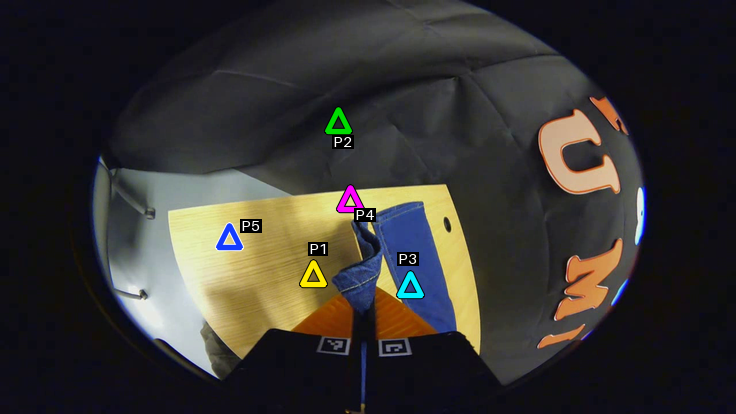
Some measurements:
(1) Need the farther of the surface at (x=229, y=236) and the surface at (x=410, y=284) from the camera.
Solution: the surface at (x=410, y=284)
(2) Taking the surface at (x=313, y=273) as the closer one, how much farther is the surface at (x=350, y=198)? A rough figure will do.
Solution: approximately 8 cm
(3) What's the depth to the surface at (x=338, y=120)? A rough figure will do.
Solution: approximately 58 cm
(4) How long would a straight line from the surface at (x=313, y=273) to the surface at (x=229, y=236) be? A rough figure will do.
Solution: approximately 11 cm
